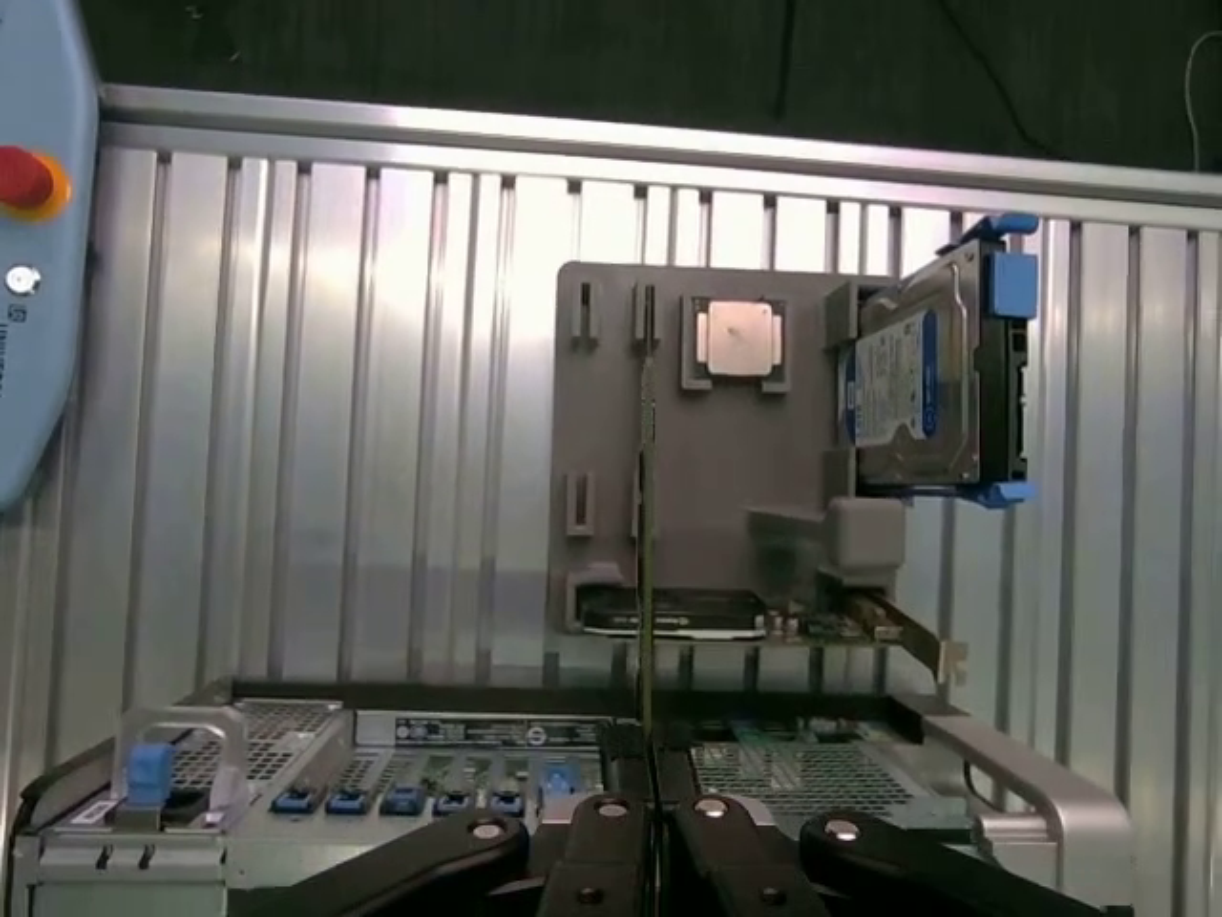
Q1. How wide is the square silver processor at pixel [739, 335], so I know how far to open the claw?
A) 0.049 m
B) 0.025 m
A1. A

